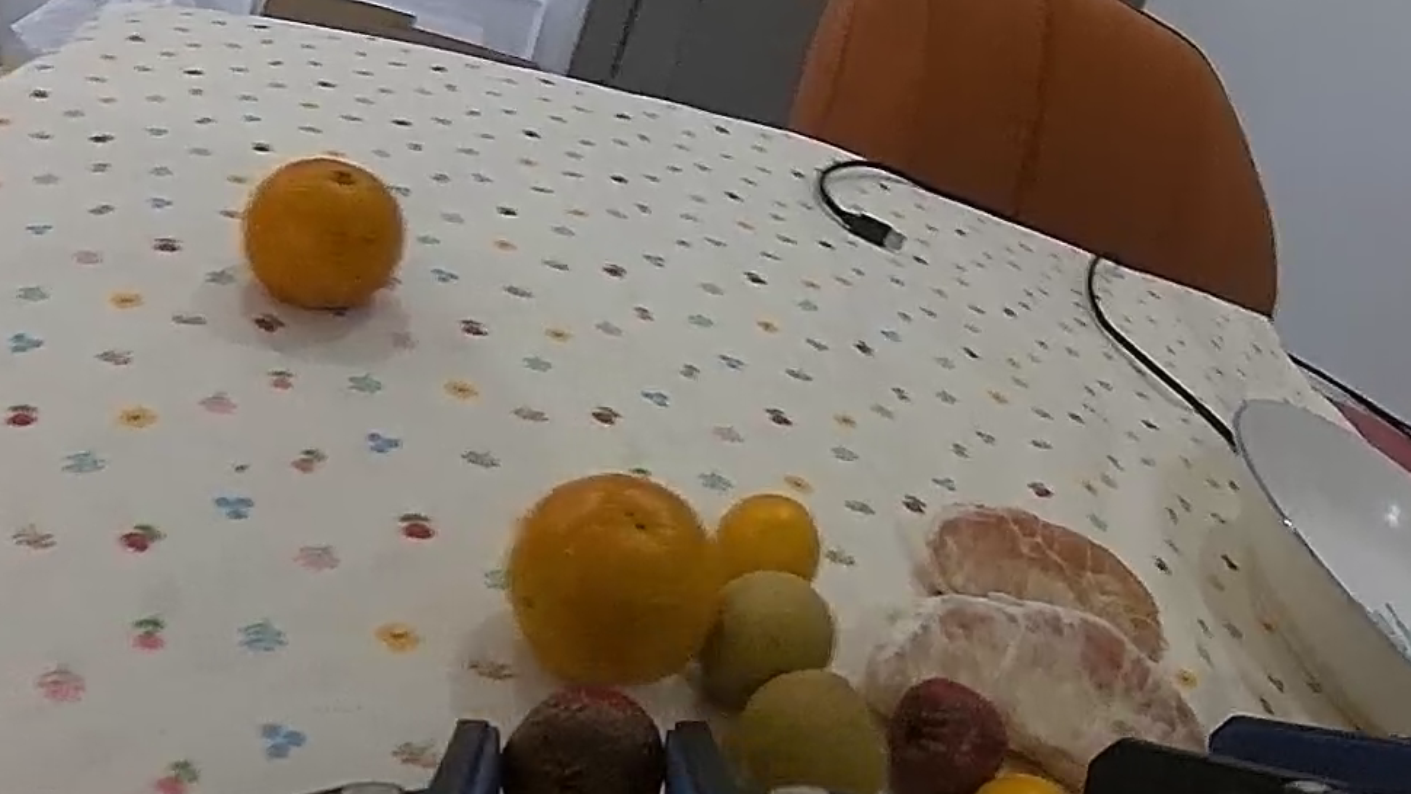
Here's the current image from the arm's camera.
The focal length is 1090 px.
1. Which is longer in reality, the dark brown round fruit @ (586, 751) or the orange @ (320, 218)?
the orange
2. From the camera's view, compared with the white bowl @ (1395, 599), is the dark brown round fruit @ (586, 751) right or left?
left
3. what move in the camera's directions, left/right, up/down and forward/back, gets the orange @ (320, 218) to where the white bowl @ (1395, 599) is? In millimeters, please.
389 millimeters to the right, 111 millimeters down, 87 millimeters forward
4. Seen from the camera, does the orange @ (320, 218) appear closer or farther than the dark brown round fruit @ (586, 751)?
farther
5. Vertical direction only, in the image: which way is the dark brown round fruit @ (586, 751) from the orange @ (320, 218), up or down?
down
